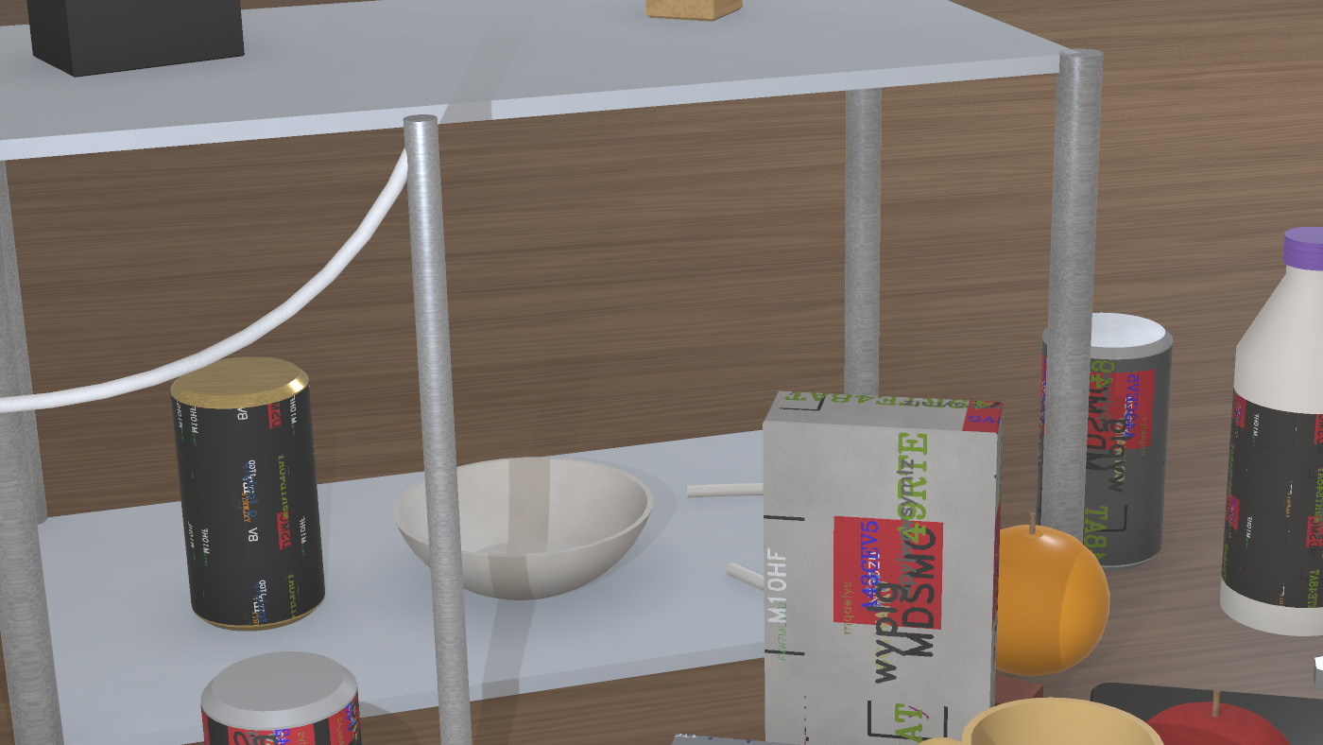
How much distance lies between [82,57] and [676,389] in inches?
20.75

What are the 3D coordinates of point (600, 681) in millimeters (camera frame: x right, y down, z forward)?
(-29, 145, 1054)

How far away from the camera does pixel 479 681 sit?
1.039 metres

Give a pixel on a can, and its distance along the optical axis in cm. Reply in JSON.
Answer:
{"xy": [1122, 439], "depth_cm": 113.2}

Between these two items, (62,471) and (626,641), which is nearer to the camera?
(626,641)

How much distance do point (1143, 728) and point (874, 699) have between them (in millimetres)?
190

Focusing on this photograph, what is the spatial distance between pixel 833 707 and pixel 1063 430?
209mm

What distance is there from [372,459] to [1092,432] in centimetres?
44.0

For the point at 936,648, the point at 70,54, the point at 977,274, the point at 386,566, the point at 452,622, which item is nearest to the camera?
the point at 452,622

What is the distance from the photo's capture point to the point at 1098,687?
1.019 m

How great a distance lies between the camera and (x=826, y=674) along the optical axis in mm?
939

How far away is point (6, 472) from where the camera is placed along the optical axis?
934mm

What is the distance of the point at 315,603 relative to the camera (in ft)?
3.636

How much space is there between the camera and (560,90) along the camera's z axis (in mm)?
970

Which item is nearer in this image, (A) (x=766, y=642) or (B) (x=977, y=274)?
(A) (x=766, y=642)

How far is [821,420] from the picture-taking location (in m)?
0.907

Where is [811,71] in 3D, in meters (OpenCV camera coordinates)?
(0.067, -0.134, 0.997)

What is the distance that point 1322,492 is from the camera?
1.059 metres
